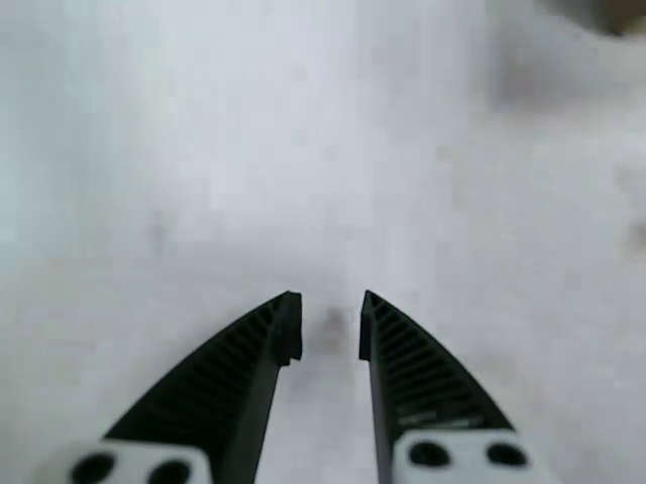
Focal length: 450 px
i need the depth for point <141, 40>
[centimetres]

15.0 cm or so.

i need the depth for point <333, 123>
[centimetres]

14.4 cm or so.

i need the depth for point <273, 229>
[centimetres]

14.5 cm or so.

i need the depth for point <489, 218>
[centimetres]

14.0 cm or so.

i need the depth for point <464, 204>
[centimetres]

14.1 cm or so.

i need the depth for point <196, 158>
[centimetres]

14.7 cm or so.

